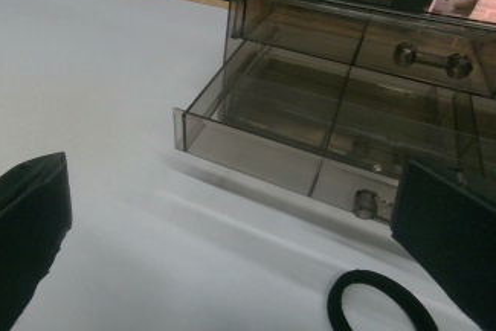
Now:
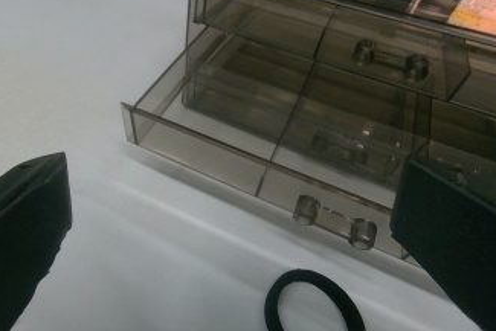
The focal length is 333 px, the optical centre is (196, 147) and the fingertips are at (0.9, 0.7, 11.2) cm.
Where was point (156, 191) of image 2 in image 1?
[202, 199]
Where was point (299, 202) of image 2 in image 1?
[358, 196]
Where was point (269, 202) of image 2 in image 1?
[323, 201]
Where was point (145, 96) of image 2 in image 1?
[196, 102]
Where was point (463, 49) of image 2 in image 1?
out of view
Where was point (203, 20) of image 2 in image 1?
[241, 35]
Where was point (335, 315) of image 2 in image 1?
[402, 317]
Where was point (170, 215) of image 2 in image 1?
[218, 221]
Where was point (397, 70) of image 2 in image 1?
[440, 69]
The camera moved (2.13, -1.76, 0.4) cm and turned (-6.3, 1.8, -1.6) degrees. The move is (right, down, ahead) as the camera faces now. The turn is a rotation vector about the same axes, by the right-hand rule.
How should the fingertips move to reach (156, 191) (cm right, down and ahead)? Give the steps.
Match in image 1: (202, 199)
Lens distortion: small
Corrected for the turn = (202, 199) rotated by (6.3, -1.8, 1.6) degrees = (191, 162)
Shift in x = 191 - 156 = 35 px
Pixels from centre = 191 - 196 = -5 px
Depth = (focal length * move right - pixels from centre * move ahead) / shift = (333 * 2.13 - (-5) * 0.4) / 35 = (709.29 - (-2)) / 35 = 711.29 / 35 = 20.3 cm
Right of the camera = (x - centre x) * depth / focal length = (156 - 196) * 20.3 / 333 = -2.4 cm
Down from the camera = (y - centre y) * depth / focal length = (191 - 147) * 20.3 / 333 = 2.7 cm
Offset = (right, down, depth) - fingertips = (-2.4, 2.7, 20.3) - (0.9, 0.7, 11.2) = (-3.3, 2.0, 9.1) cm
Would closing now pinch that exact spot? no
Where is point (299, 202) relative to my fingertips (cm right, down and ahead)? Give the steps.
Match in image 1: (358, 196)
Lens distortion: small
Corrected for the turn = (358, 196) rotated by (6.3, -1.8, 1.6) degrees = (343, 163)
Shift in x = 343 - 299 = 44 px
Pixels from centre = 343 - 196 = 147 px
Depth = (focal length * move right - pixels from centre * move ahead) / shift = (333 * 2.13 - 147 * 0.4) / 44 = (709.29 - 58.8) / 44 = 650.49 / 44 = 14.8 cm
Right of the camera = (x - centre x) * depth / focal length = (299 - 196) * 14.8 / 333 = 4.6 cm
Down from the camera = (y - centre y) * depth / focal length = (202 - 147) * 14.8 / 333 = 2.4 cm
Offset = (right, down, depth) - fingertips = (4.6, 2.4, 14.8) - (0.9, 0.7, 11.2) = (3.7, 1.7, 3.6) cm
Would closing now pinch that exact spot? no
